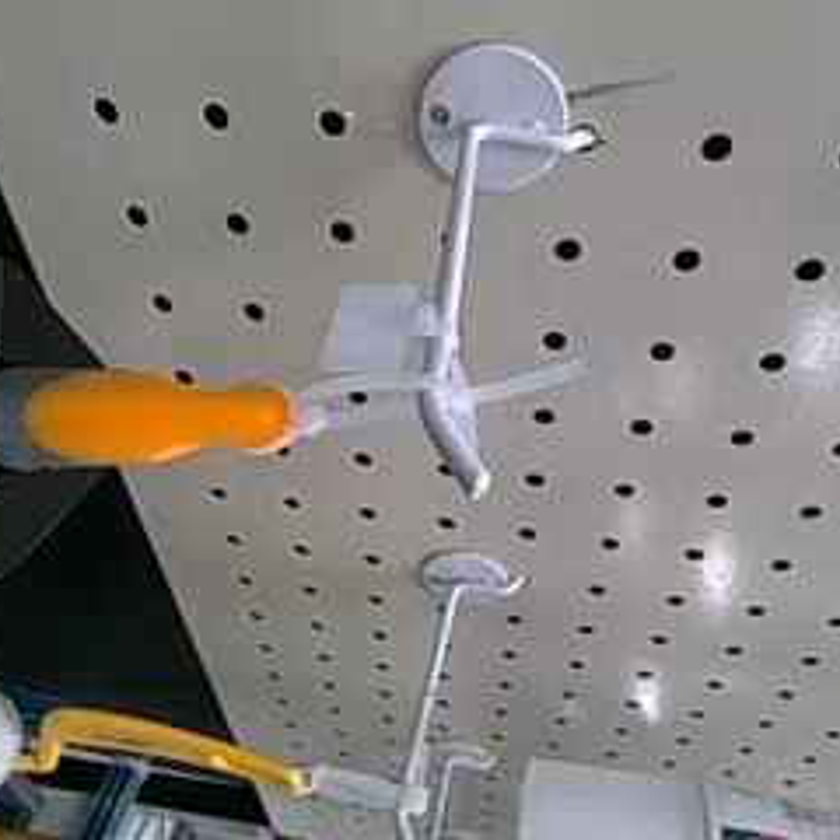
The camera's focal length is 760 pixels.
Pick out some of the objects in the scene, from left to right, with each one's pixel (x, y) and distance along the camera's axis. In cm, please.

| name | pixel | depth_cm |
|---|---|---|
| white metal hook | [453, 579] | 29.3 |
| white metal hook | [456, 754] | 40.6 |
| white metal hook | [491, 117] | 16.8 |

